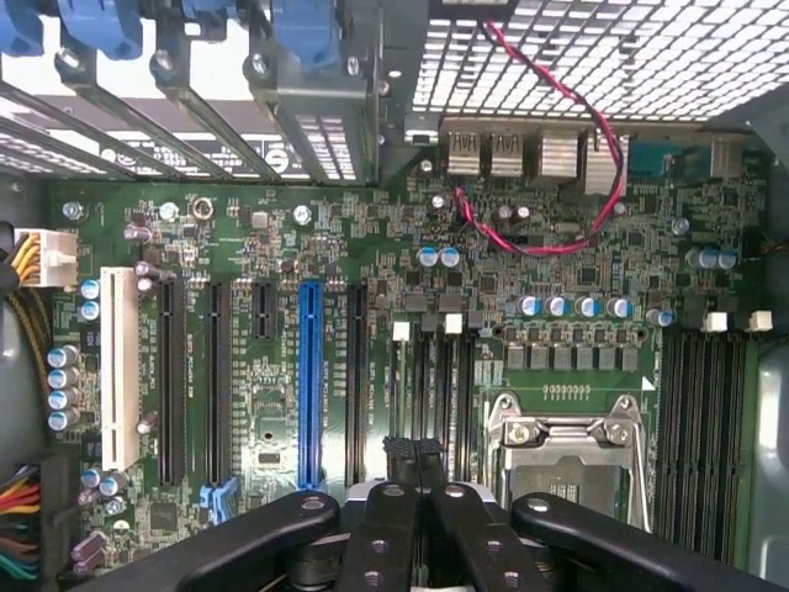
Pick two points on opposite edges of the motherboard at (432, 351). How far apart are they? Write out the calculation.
Physical span ≈ 28.8 cm
Edges: (79, 372), (721, 335)
Apparent span = √((721 − 79)² + (372 − 335)²) = 643 px
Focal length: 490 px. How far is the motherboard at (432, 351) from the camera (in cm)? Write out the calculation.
Depth = focal length × physical span / apparent span = 490 × 28.8 / 643 = 21.9 cm
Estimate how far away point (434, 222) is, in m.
0.217
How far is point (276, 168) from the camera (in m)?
0.188
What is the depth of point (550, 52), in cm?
12.7
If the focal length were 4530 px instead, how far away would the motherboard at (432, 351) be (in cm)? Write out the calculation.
Depth = focal length × physical span / apparent span = 4530 × 28.8 / 643 = 202.9 cm
